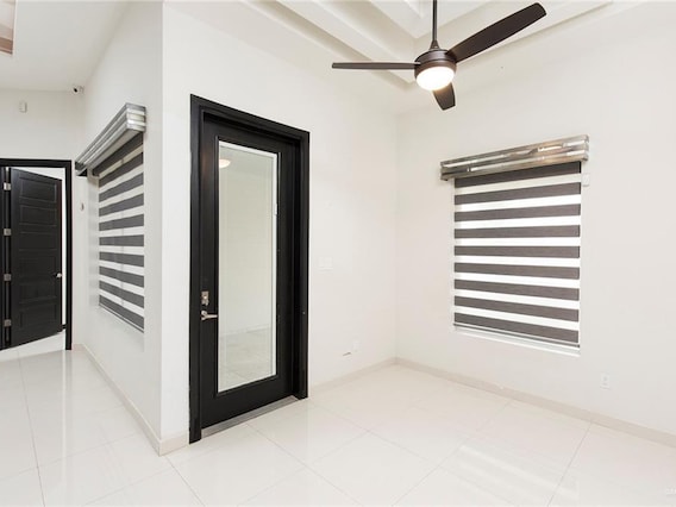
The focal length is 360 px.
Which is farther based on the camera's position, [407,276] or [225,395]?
[407,276]

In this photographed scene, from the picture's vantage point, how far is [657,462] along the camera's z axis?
94.3 inches

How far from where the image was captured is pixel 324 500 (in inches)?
82.2

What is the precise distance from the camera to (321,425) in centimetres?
298

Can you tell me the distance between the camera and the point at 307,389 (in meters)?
3.50

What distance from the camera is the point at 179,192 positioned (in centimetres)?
262

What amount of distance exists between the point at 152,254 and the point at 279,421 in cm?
168

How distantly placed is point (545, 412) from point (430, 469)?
57.8 inches

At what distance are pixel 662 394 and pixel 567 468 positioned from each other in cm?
102

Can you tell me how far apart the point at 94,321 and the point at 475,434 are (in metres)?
4.40

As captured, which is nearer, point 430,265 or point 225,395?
point 225,395

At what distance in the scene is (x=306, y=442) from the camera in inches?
107

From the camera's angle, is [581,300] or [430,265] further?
[430,265]

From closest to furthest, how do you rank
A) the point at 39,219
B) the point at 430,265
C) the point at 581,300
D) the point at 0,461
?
the point at 0,461, the point at 581,300, the point at 430,265, the point at 39,219

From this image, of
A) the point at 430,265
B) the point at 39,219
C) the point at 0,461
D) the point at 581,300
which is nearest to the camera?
the point at 0,461

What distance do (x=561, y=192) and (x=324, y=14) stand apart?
2461 mm

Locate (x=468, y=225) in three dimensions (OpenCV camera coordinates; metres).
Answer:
(1.40, -0.30, 3.81)

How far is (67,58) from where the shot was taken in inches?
157

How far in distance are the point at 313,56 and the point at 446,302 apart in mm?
2798

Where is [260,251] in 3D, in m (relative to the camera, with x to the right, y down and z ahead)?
(-0.70, -0.02, 3.28)

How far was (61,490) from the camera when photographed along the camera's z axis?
7.21 ft

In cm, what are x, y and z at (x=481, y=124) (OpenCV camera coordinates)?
(148, -133, 366)

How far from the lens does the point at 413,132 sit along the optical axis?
14.1ft
